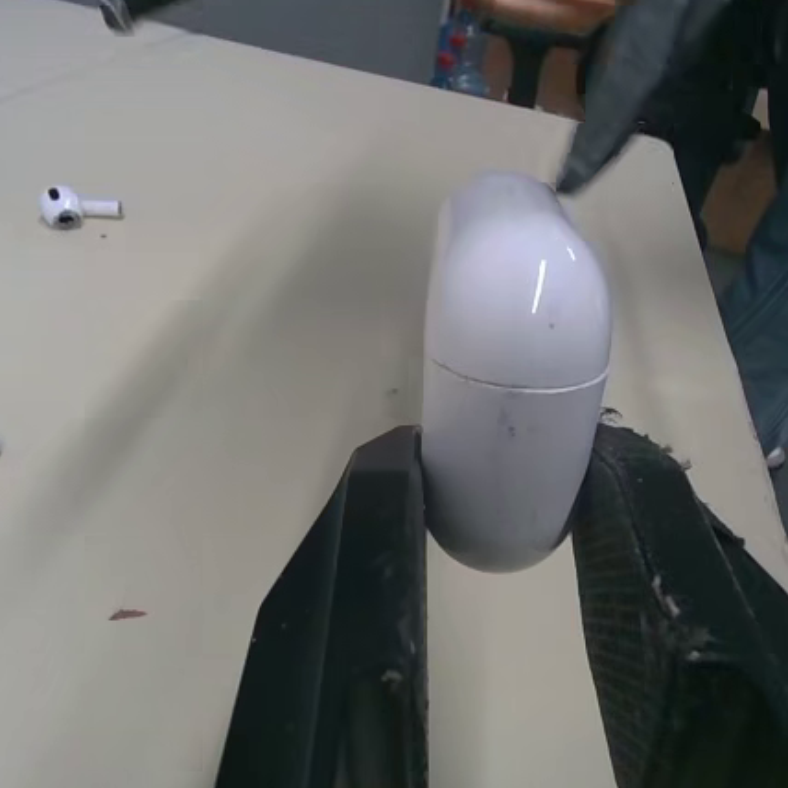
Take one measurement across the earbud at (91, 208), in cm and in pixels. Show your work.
Physical span ≈ 3.1 cm
Edge pixels: (41, 208), (122, 208)
Apparent span = 122 − 41 = 81 px
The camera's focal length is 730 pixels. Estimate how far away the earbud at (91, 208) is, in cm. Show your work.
Distance = focal length × physical span / apparent span = 730 × 3.1 / 81 = 27.9 cm
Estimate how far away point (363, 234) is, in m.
0.328
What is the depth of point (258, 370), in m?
0.234
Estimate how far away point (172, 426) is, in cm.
20.6
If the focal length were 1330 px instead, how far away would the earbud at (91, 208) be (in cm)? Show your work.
Distance = focal length × physical span / apparent span = 1330 × 3.1 / 81 = 50.9 cm
